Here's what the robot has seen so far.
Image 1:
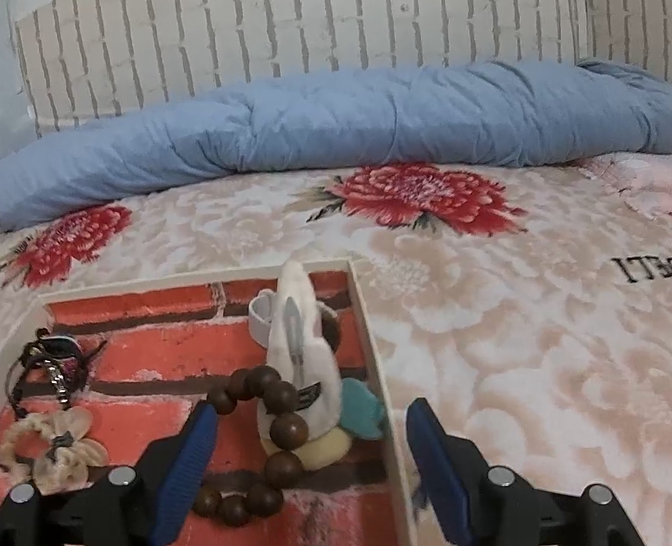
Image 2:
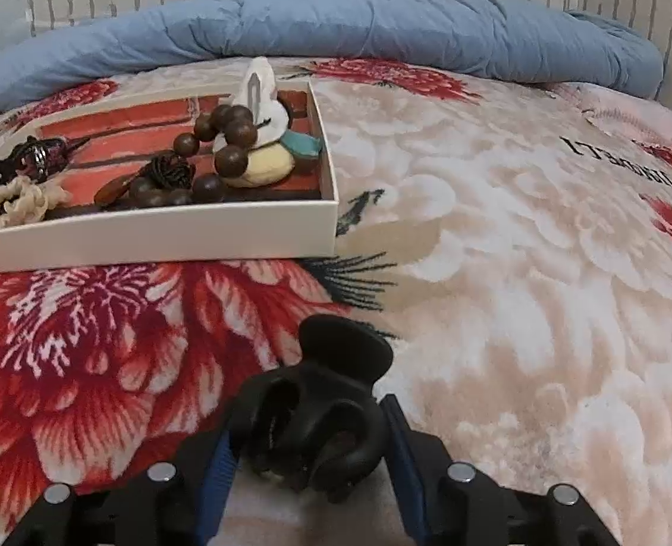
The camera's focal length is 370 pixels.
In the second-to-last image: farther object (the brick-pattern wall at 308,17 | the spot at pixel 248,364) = brick-pattern wall at 308,17
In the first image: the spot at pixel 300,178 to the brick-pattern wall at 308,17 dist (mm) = 581
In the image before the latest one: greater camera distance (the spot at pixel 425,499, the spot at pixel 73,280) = spot at pixel 73,280
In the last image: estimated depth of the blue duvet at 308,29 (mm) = 563
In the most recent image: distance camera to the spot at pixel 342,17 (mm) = 563
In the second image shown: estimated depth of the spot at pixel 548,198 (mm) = 251
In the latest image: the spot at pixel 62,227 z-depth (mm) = 149
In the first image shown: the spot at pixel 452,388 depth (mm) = 234
